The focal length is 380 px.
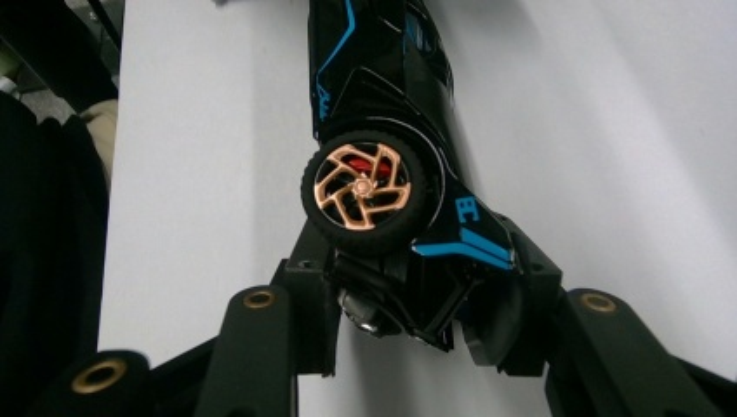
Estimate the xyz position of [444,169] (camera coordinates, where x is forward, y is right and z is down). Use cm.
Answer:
(7.2, 1.5, -0.7)

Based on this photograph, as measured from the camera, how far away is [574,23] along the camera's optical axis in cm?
15.8

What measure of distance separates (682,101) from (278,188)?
153mm

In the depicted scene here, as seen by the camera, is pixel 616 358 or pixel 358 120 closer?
pixel 616 358

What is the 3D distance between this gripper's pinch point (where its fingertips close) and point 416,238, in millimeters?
44

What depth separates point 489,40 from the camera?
0.521ft

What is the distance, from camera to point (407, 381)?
0.368 ft

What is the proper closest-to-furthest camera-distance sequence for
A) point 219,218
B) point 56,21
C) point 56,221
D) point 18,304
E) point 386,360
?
1. point 386,360
2. point 219,218
3. point 18,304
4. point 56,221
5. point 56,21

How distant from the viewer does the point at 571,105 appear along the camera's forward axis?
143 millimetres

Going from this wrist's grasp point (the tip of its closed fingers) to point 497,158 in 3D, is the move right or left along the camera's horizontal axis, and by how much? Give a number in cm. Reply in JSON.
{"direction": "right", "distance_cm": 3.8}

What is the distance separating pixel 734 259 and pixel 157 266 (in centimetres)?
18.8

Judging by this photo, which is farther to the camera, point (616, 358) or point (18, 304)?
point (18, 304)

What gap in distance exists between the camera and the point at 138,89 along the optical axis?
16.6 cm

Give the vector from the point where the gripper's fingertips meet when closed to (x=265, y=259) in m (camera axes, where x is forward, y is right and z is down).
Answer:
(0.018, -0.044, 0.011)

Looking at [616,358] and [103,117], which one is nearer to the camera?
[616,358]

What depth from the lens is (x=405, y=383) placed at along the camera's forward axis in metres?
0.112

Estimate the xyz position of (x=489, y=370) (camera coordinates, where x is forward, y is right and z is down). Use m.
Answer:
(0.111, 0.036, 0.048)

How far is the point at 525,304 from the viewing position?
0.221 feet

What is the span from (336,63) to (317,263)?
0.042 metres

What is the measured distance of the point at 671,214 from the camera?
12.3 cm

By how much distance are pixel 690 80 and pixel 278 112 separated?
0.159 meters

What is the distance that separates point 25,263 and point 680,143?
293 millimetres

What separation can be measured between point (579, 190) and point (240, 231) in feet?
0.392

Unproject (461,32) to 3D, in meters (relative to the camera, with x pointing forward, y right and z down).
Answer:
(0.162, 0.040, -0.076)

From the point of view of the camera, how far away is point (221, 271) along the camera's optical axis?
0.426ft

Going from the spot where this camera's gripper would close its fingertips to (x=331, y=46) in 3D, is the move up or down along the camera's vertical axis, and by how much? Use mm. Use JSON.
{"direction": "up", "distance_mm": 41}

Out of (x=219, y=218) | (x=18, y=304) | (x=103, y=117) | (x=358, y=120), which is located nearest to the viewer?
(x=358, y=120)
